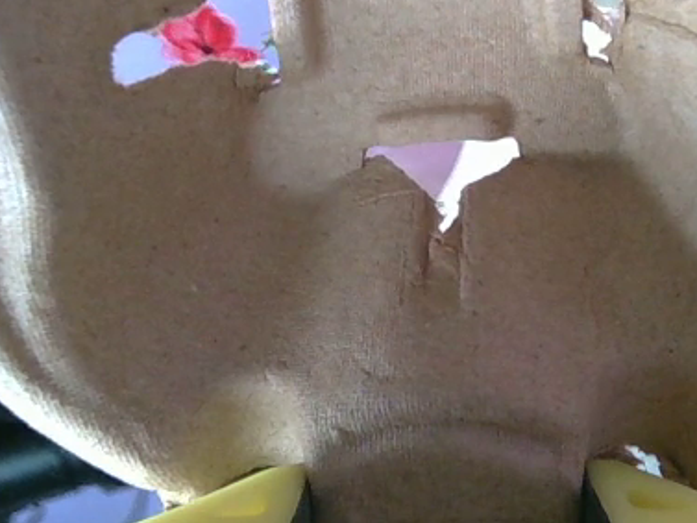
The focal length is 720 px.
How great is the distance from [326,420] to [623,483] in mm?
35

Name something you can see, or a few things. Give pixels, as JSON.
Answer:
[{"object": "brown pulp cup carrier", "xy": [431, 141]}]

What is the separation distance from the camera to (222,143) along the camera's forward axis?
0.092m

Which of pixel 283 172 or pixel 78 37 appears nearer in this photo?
pixel 78 37

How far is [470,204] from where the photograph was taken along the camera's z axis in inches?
3.76

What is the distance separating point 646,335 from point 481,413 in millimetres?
22

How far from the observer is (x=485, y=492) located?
8.3 cm

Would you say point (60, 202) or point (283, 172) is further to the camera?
point (283, 172)

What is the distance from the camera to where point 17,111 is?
71 millimetres

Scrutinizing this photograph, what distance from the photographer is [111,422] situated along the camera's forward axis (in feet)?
0.283

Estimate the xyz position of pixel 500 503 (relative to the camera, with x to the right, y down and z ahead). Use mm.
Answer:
(18, 28, 83)

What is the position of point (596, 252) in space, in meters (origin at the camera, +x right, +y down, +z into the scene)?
(0.032, -0.001, 0.090)

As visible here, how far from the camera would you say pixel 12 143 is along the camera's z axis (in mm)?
71

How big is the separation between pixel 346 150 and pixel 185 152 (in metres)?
0.021

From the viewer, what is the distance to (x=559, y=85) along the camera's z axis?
0.089 meters

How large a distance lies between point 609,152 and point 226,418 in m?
0.060

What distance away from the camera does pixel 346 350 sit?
0.290ft
